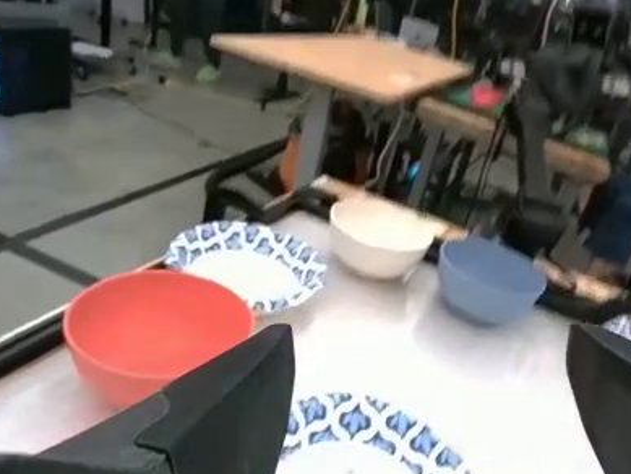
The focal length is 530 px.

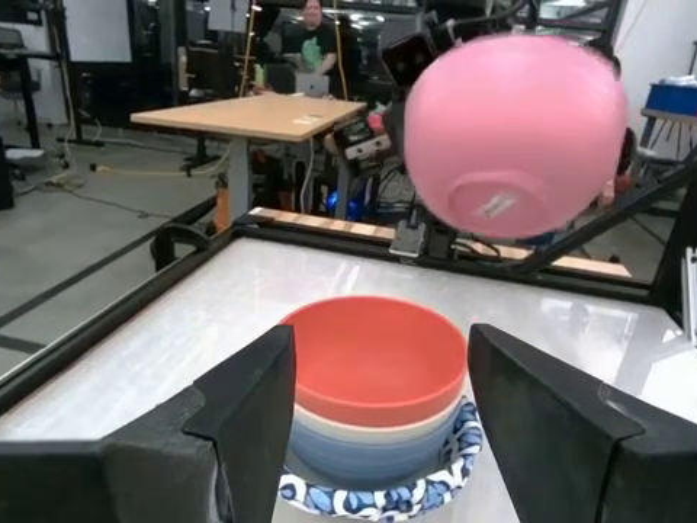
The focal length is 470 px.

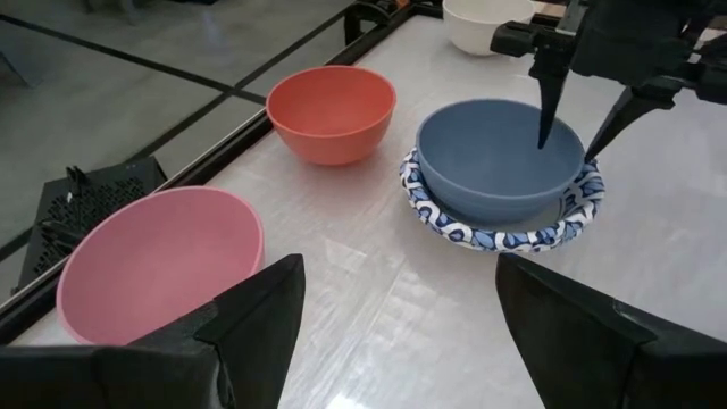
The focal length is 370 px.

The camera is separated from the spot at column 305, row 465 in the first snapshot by 42.2cm.
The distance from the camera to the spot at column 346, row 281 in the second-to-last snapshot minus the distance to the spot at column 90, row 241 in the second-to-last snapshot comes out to -220.6cm.
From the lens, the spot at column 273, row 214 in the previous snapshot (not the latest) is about 98.4cm away.
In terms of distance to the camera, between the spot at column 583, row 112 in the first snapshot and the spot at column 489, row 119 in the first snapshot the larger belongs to the spot at column 489, row 119 in the first snapshot.
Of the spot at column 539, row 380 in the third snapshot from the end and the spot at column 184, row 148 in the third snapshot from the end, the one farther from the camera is the spot at column 184, row 148 in the third snapshot from the end.
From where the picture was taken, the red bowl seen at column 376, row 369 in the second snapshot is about 41.0cm away.
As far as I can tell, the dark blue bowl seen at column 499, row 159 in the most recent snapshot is 41.7cm from the camera.
